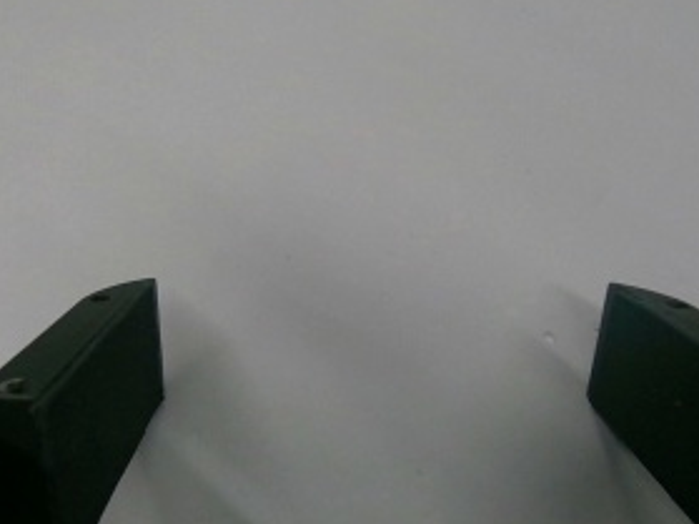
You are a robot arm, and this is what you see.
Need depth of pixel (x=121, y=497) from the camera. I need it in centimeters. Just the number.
9.3
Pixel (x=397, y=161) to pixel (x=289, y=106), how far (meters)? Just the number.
0.032
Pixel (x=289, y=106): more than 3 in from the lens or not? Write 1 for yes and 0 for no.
1
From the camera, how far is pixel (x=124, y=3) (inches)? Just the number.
6.1
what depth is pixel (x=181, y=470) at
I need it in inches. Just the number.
3.8
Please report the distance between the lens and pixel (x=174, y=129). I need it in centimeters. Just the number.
13.3
